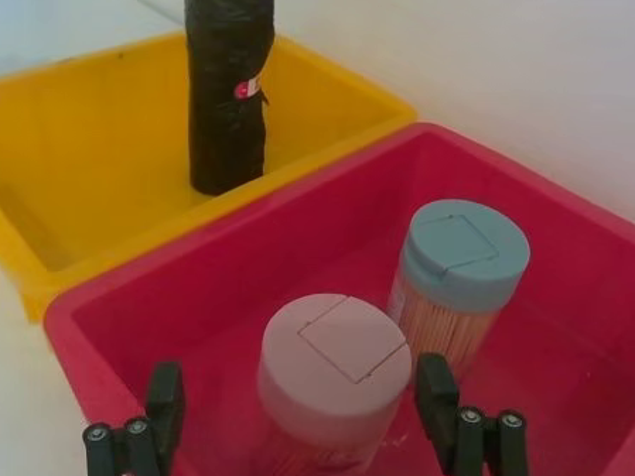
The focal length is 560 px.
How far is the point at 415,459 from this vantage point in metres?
0.236

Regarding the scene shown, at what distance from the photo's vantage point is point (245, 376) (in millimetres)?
253

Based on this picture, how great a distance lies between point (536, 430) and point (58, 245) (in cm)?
26.0

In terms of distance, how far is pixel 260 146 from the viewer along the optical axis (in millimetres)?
332

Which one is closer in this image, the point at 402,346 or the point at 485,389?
the point at 402,346

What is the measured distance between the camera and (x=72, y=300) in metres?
0.193

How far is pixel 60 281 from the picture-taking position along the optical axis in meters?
0.199

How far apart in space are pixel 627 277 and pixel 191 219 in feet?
0.663

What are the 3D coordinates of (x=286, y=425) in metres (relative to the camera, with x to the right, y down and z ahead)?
(-0.010, 0.058, 0.171)

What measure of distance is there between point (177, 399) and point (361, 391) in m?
0.054

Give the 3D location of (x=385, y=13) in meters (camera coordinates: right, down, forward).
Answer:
(0.046, -0.153, 0.384)

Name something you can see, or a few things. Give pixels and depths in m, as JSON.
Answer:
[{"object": "pink-lidded jar", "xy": [334, 369], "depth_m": 0.171}, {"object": "small red label", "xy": [246, 89], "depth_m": 0.301}]

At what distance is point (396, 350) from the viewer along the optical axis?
7.05 inches

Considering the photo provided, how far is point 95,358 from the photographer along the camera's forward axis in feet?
0.583

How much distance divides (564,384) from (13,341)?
10.42 inches

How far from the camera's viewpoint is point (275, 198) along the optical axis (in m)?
0.252

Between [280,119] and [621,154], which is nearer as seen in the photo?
[621,154]

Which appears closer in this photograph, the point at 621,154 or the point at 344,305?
the point at 344,305
